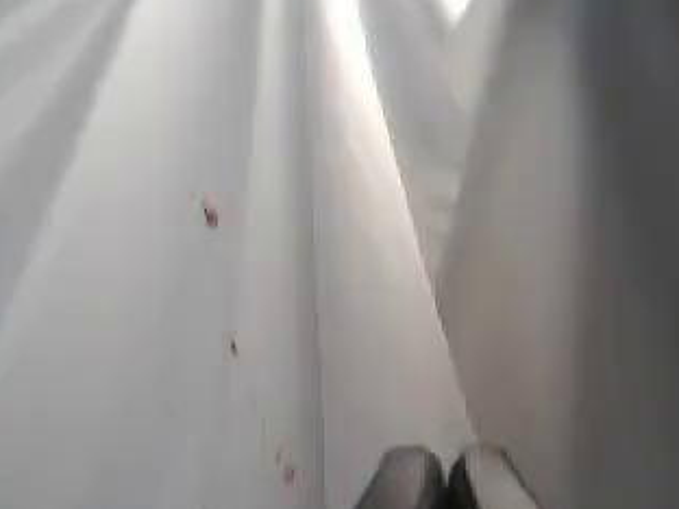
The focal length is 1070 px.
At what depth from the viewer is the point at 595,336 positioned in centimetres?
73.8

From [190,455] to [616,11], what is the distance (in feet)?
1.396

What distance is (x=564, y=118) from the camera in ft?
2.381

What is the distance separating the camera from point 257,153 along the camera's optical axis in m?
0.735

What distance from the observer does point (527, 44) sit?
72.7 cm

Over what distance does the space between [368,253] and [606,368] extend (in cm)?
18.8

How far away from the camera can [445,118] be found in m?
0.731

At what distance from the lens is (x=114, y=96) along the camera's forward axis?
72.7cm

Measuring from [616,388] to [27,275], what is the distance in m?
0.410

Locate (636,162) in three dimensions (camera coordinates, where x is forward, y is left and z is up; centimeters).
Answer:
(72.4, -20.3, 6.4)

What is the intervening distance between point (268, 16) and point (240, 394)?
0.260m

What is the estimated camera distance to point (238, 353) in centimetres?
75.8

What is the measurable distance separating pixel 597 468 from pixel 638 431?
0.130 ft

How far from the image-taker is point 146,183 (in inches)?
29.19

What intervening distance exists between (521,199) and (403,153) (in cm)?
8.7

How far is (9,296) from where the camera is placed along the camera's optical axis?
2.453 feet

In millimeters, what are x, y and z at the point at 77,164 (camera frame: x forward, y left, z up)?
(728, 172, 59)

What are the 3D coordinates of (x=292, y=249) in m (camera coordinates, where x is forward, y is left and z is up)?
(0.736, 0.032, 0.004)
